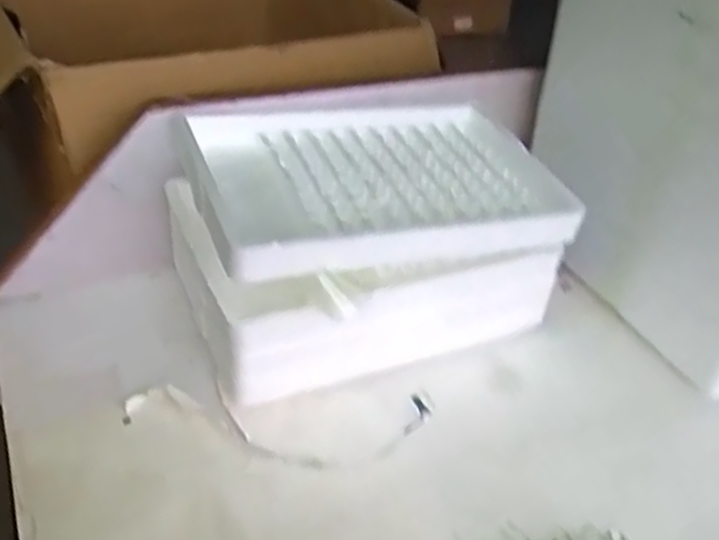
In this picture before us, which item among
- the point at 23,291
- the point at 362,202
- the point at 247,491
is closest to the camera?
the point at 247,491

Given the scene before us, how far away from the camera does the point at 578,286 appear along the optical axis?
0.606 m

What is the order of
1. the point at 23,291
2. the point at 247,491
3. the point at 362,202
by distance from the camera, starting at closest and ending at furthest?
the point at 247,491, the point at 362,202, the point at 23,291

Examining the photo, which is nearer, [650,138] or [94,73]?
[650,138]

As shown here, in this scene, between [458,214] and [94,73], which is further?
[94,73]

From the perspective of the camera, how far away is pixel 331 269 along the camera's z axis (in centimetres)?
43.9

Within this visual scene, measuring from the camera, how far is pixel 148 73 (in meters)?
0.578

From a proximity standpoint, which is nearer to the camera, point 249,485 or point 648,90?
point 249,485

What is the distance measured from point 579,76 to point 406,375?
259 millimetres

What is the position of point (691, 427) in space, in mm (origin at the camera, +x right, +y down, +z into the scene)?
(217, 103, 495)

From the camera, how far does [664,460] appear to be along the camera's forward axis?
0.474 m

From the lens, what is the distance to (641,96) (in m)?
0.506

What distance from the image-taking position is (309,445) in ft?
1.493

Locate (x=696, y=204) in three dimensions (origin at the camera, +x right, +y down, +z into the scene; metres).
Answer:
(0.214, -0.042, 0.480)

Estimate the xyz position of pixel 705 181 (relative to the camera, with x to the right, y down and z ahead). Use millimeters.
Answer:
(215, -55, 470)

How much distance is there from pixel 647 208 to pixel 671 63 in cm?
9.8

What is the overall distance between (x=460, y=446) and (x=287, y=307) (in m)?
0.139

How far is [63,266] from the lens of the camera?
0.532m

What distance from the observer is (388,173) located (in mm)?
516

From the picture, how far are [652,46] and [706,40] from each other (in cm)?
4.0

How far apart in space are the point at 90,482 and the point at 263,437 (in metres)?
0.100

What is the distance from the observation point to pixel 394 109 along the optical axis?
57.1 centimetres

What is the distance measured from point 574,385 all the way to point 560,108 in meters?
0.219
